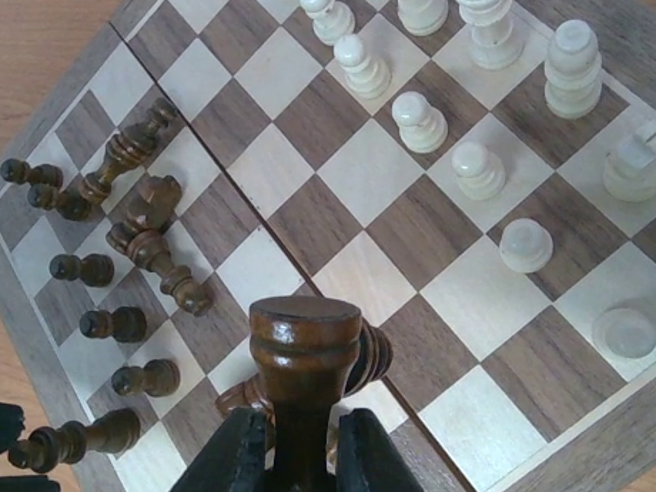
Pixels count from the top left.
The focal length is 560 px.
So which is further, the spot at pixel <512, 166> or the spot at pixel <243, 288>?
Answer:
spot at pixel <243, 288>
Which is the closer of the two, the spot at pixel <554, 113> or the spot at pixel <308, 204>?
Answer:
spot at pixel <554, 113>
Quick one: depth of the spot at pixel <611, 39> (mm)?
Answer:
183
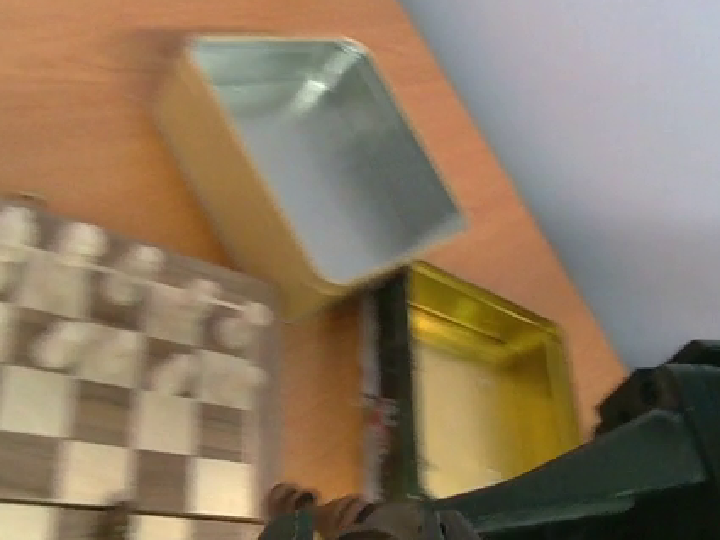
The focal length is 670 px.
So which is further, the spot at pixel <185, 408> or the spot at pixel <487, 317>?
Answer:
spot at pixel <487, 317>
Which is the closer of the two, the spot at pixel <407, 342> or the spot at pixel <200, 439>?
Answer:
spot at pixel <200, 439>
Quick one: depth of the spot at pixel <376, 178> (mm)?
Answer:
563
